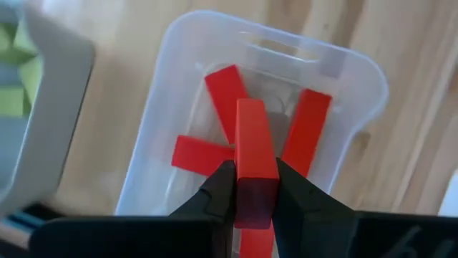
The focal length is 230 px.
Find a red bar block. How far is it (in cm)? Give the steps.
Position in the image: (255, 157)
Edge pixels: (236, 163), (276, 164)
Span in the image = sqrt((276 - 236)^2 + (164 - 163)^2) = 40 px
Actual span: about 1.5 cm
Depth = focal length * actual span / span in the image = 230 * 1.5 / 40 = 8.6 cm
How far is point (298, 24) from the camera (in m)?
0.209
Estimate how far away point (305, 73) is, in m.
0.210
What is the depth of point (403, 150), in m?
0.203
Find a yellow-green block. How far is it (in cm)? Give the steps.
Position in the image: (31, 69)
Edge pixels: (31, 59), (31, 103)
Span in the image = 103 - 59 = 44 px
Actual span: about 4.3 cm
Depth = focal length * actual span / span in the image = 230 * 4.3 / 44 = 22.5 cm
